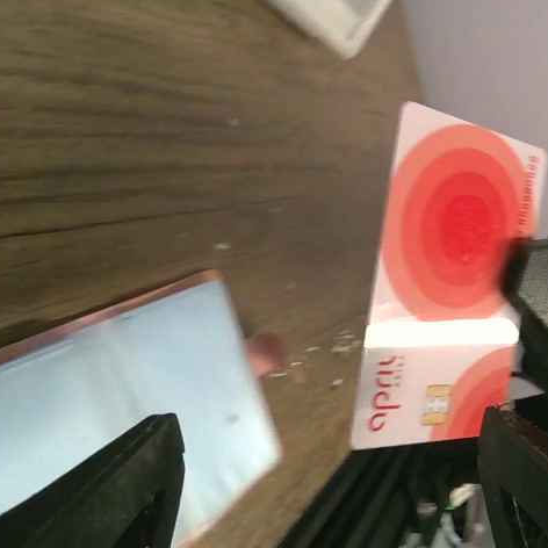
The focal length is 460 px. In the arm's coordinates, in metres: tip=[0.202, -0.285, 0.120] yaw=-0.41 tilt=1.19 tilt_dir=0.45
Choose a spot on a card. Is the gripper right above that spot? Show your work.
Card: pixel (464, 188)
Where the gripper would land: (63, 439)
Offset right in the image: about 0.019 m
Offset up in the image: about 0.061 m
Image right, in the arm's axes = (cos(yaw), sin(yaw)) = (cos(-0.41), sin(-0.41)) = (0.917, -0.399)
Image up, in the arm's axes = (-sin(yaw), cos(yaw)) = (0.399, 0.917)
Move = offset right * image right + offset up * image up = 0.019 * (0.917, -0.399) + 0.061 * (0.399, 0.917) = (0.042, 0.048) m
Goal = tip + move = (0.202, -0.285) + (0.042, 0.048) = (0.244, -0.237) m
Distance to move = sqrt(0.042^2 + 0.048^2) = 0.064 m
Lined up (within 0.02 m)? 0.064 >= 0.02, so no
